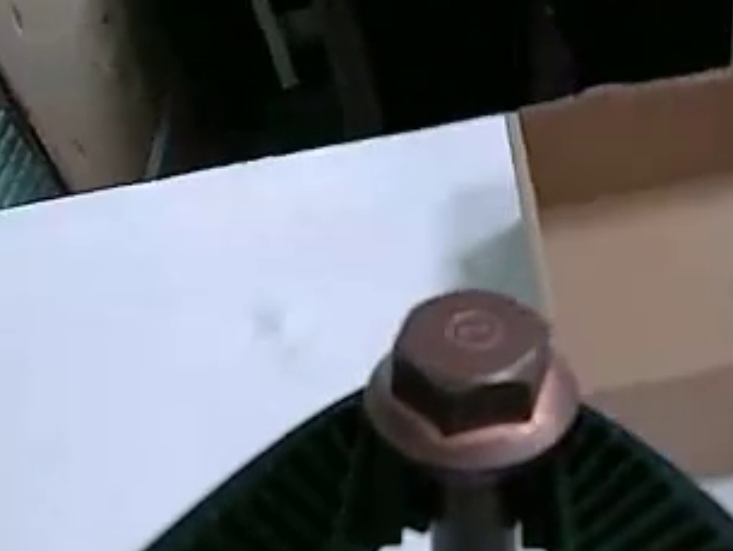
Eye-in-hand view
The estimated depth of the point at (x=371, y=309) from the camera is forty-four centimetres.
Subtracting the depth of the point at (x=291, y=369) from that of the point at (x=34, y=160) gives seventy-five centimetres.
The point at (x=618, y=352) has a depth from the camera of thirty-nine centimetres.
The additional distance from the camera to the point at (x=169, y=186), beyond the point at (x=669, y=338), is sixteen centimetres.
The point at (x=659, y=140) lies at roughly forty-four centimetres from the camera.
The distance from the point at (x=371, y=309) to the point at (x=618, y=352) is eleven centimetres.
